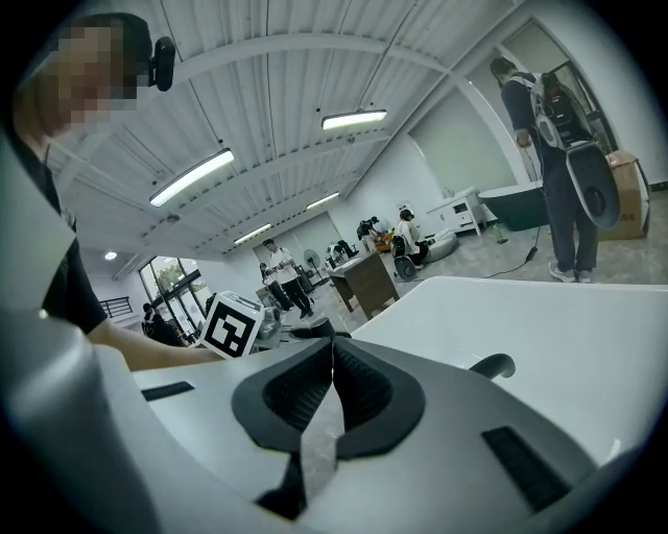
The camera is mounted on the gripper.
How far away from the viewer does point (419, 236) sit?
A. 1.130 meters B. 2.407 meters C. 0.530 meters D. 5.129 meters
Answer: B
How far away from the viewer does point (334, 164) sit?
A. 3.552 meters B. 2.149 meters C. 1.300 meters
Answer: A
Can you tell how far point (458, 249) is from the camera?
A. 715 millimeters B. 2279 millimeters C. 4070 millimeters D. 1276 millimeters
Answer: B
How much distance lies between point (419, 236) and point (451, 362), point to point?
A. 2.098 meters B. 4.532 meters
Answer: A
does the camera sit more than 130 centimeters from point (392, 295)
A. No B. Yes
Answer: B
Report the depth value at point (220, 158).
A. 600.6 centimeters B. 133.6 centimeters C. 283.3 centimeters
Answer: B
